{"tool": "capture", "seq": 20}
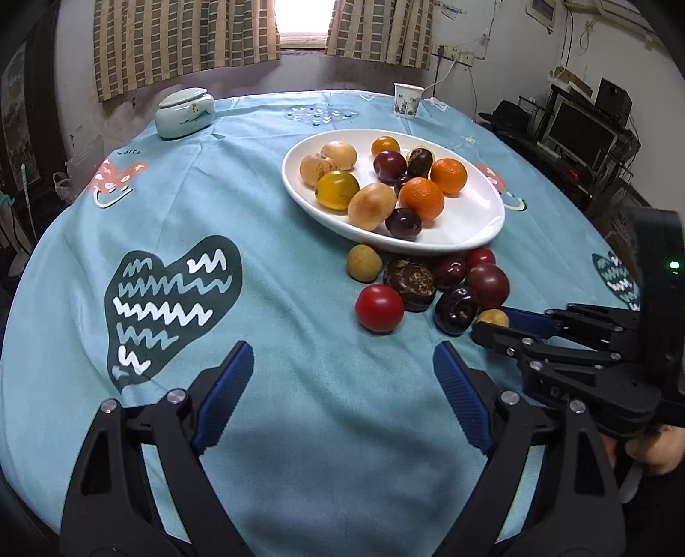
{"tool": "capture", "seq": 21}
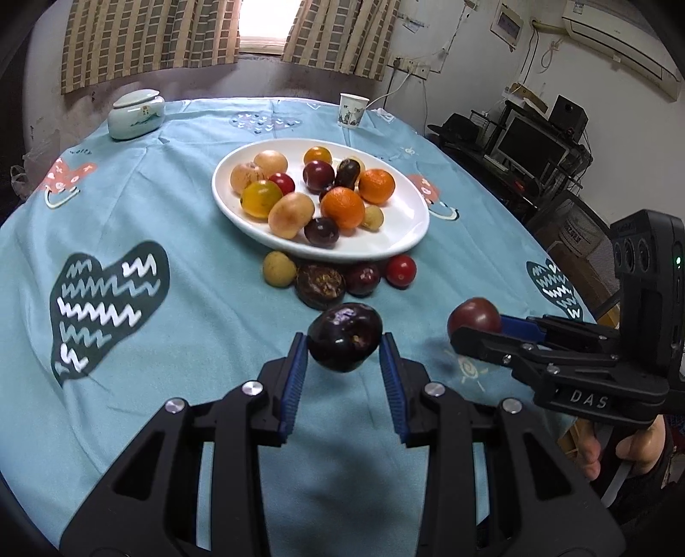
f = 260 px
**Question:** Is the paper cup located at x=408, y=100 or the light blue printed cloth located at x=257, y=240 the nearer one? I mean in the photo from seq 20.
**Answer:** light blue printed cloth

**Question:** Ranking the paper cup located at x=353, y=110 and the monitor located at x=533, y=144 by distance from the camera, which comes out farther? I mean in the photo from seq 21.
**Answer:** monitor

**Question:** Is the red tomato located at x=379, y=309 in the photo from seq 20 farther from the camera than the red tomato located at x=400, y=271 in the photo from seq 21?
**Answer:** No.

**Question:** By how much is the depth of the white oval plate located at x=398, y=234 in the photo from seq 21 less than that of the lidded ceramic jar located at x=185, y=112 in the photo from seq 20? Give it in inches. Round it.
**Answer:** 3

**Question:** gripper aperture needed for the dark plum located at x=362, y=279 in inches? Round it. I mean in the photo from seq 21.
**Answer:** 1

